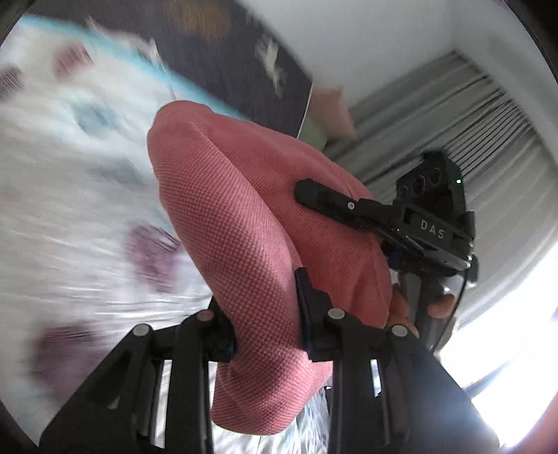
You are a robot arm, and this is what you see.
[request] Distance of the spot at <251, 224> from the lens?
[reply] 9.5 cm
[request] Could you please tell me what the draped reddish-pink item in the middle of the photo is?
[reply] It is a piece of soft fabric, such as a cloth or garment.
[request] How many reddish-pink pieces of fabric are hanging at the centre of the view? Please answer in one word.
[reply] One
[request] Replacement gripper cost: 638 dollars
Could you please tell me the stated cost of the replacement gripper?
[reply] 638 dollars
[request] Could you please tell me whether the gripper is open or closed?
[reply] Partly open, around some fabric
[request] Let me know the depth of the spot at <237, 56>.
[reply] 53.0 cm
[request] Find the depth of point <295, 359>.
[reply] 7.8 cm
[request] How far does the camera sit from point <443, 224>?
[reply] 9.1 cm
